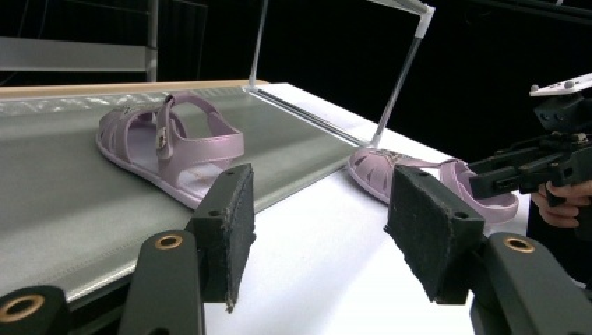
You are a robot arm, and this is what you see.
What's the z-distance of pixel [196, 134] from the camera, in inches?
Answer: 14.0in
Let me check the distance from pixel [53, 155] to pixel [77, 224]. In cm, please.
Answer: 9.5cm
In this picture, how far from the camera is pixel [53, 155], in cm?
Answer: 25.8cm
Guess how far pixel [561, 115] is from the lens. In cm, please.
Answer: 29.4cm
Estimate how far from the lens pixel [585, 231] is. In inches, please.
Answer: 11.8in
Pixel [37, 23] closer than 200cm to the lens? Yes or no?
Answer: yes
